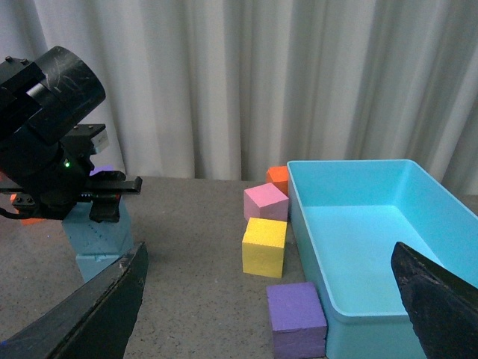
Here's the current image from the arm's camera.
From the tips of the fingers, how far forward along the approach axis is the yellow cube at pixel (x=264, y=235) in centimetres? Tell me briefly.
25.6 cm ahead.
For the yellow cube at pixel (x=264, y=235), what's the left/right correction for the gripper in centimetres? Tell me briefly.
2.7 cm right.
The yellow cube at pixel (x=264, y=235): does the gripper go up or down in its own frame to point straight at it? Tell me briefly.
Go down.
